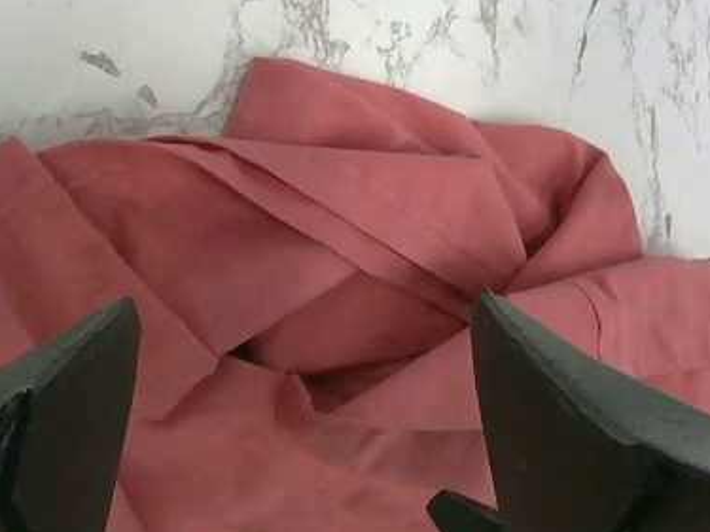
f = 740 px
viewer distance to point (x=207, y=112): 281 millimeters
point (x=27, y=262) distance from viewpoint: 231 millimeters
d_depth(point (x=620, y=211), point (x=120, y=517)): 128 millimeters
point (x=555, y=319) distance from point (x=339, y=390): 94 millimeters
point (x=55, y=74) distance to camera: 247 millimeters
